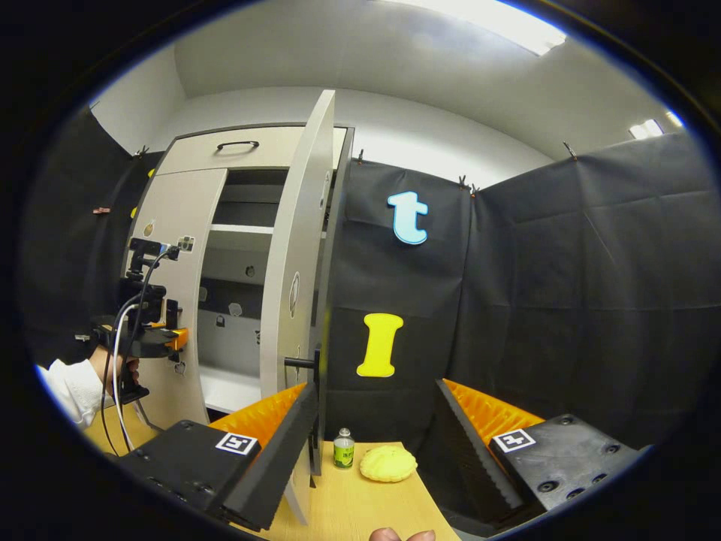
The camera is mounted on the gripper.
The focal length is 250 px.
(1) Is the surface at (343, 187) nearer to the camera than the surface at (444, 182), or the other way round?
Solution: the surface at (343, 187)
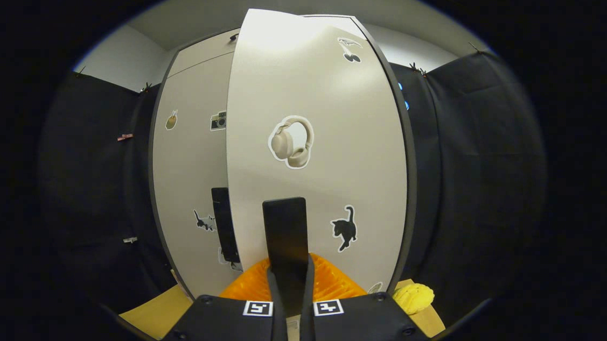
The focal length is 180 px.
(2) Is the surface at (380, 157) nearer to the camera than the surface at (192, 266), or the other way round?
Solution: the surface at (380, 157)
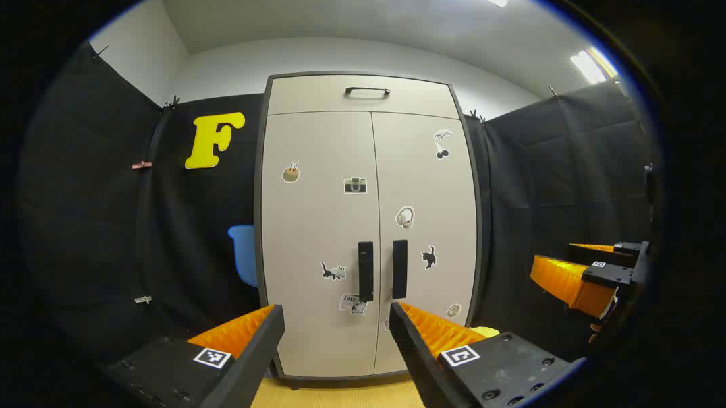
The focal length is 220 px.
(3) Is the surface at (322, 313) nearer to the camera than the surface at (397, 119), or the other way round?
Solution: the surface at (322, 313)
